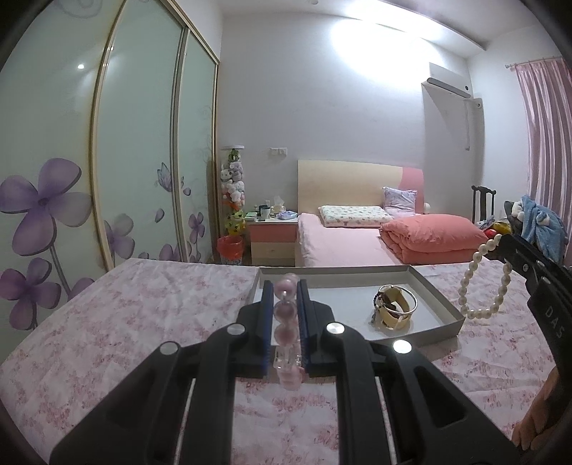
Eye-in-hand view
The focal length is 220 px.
<question>How far is the white tray located at column 443, row 304 from me, looking through this camera in centimeters?</question>
<answer>It's about 29.2 cm away.</answer>
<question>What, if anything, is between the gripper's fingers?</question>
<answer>A strand of pinkish beads is between the fingers.</answer>
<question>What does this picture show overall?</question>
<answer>A black gripper reaches over a speckled pink surface with beaded strands and a tray of round bands, in a bedroom with a pink bed and a wardrobe decorated with purple flowers.</answer>
<question>Check if the point located at column 118, row 322 is closer to camera than the nightstand located at column 273, row 240. (Y/N)</question>
<answer>Y.</answer>
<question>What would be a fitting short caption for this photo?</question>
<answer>A robot gripper handles beads in a bedroom.</answer>
